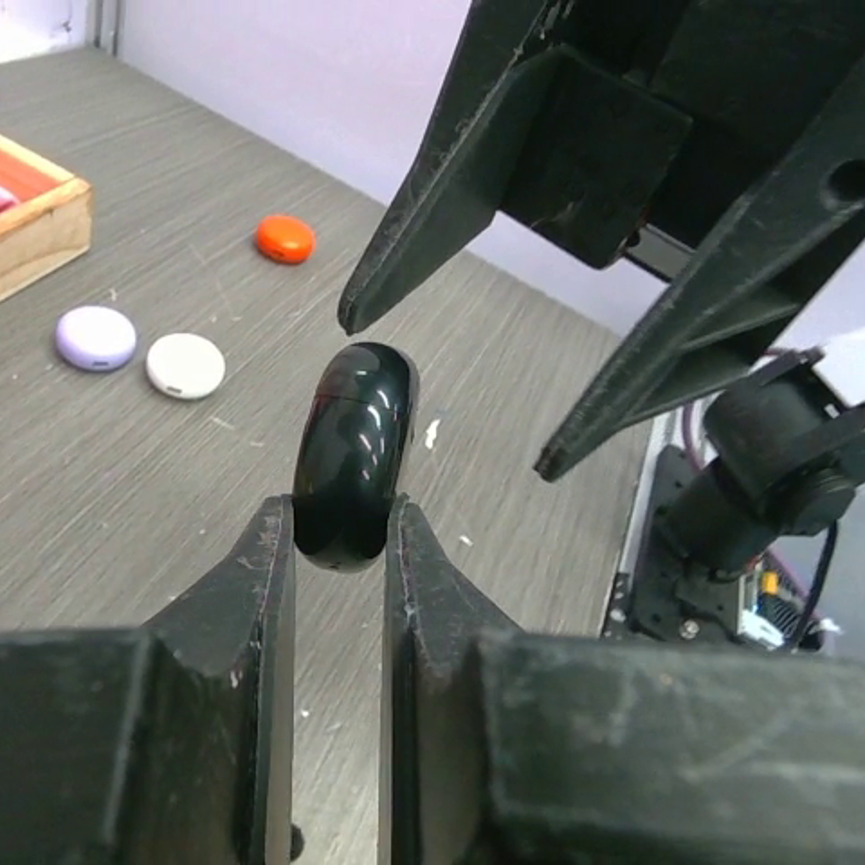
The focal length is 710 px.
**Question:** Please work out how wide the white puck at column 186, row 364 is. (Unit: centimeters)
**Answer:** 4.9 centimeters

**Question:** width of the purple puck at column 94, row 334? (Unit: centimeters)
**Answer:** 4.7 centimeters

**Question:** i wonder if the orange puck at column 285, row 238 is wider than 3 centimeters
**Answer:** yep

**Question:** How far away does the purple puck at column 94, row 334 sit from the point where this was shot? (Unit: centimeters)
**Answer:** 43.9 centimeters

